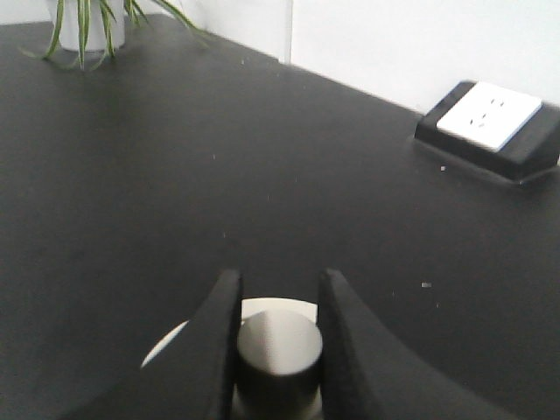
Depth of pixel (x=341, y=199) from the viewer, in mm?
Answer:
440mm
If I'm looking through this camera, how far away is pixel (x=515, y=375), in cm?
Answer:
26.5cm
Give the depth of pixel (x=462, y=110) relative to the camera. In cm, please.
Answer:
53.9cm
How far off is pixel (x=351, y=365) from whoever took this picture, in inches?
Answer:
3.1in
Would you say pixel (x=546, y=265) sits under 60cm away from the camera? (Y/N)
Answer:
Y
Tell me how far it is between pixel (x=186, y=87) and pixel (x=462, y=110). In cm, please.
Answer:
45.7cm
